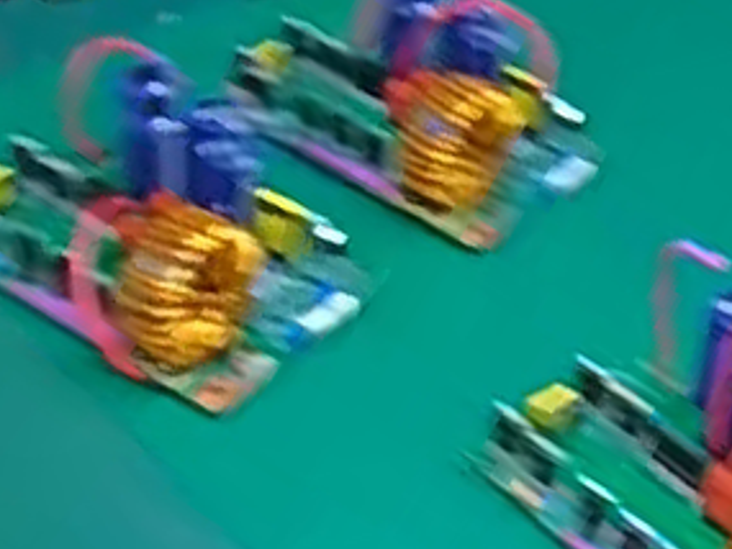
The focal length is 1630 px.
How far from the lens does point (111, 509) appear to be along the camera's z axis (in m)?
0.650

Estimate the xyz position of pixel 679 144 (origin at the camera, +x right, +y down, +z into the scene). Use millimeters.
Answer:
(179, -74, 922)

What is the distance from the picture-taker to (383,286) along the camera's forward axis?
2.529 ft

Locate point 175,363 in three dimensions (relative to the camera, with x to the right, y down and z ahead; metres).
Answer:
(-0.082, 0.038, 0.712)

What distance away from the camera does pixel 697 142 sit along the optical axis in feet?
3.045

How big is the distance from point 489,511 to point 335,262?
6.27 inches

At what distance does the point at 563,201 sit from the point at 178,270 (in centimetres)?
23.6

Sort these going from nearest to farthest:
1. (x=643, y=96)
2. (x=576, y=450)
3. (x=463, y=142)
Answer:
(x=576, y=450) < (x=463, y=142) < (x=643, y=96)

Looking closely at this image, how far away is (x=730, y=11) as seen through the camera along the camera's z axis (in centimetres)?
105.8

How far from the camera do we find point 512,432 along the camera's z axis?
0.675 metres

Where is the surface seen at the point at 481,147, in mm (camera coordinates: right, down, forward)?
(57, -63, 802)

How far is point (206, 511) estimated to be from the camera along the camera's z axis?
0.660 meters

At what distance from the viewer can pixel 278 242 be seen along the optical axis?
0.778 m

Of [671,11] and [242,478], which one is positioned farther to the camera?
[671,11]

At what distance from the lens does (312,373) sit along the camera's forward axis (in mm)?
731

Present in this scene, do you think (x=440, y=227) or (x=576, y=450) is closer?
(x=576, y=450)

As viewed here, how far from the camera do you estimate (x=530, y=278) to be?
2.626 ft

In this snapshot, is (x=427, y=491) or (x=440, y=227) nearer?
(x=427, y=491)

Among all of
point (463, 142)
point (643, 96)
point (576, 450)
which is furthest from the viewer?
point (643, 96)

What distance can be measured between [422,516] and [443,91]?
0.239m

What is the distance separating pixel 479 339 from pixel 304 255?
0.301 feet

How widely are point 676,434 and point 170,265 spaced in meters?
0.226

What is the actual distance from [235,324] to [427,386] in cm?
8.9
